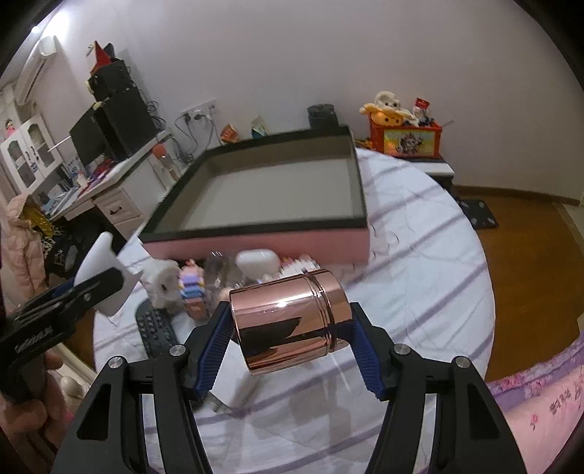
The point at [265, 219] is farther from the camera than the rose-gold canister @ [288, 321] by 19.7 centimeters.
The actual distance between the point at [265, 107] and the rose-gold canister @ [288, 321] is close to 118.0 centimeters.
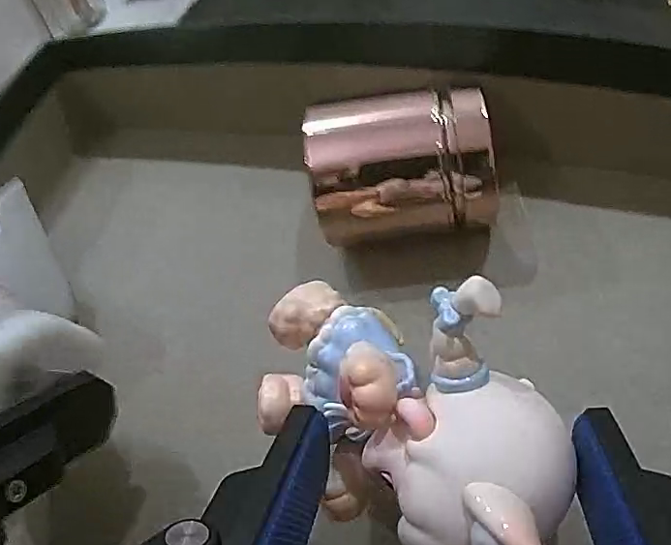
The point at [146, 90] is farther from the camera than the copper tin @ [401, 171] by 6.9 centimeters.
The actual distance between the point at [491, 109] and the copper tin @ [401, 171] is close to 4.5 centimeters.
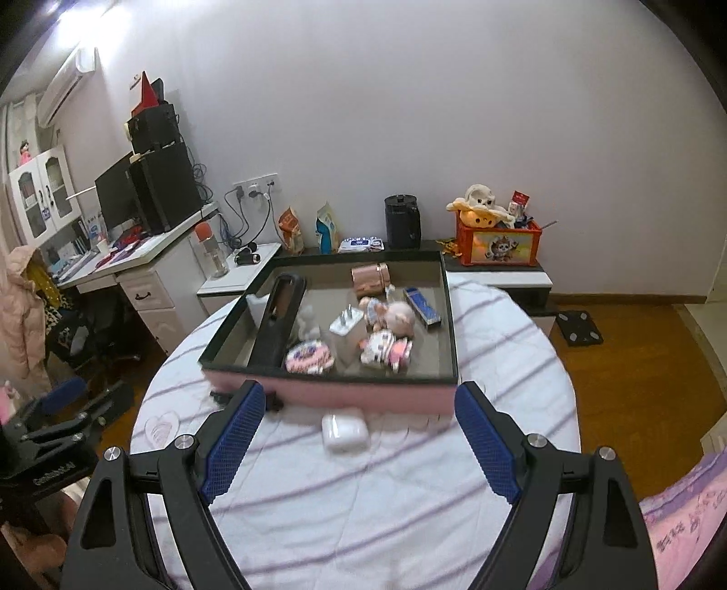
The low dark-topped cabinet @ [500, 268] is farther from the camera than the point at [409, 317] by 65.0 centimeters.
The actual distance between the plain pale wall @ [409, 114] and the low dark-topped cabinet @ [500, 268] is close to 69.6 centimeters.
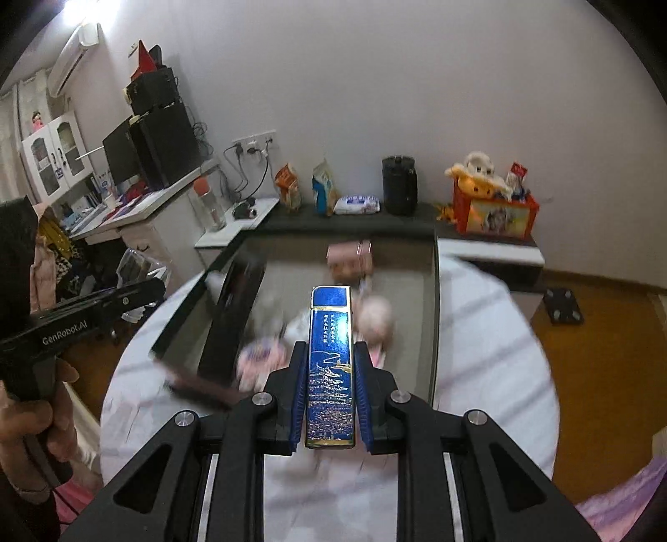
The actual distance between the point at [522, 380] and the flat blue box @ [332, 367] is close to 21.5 centimeters.
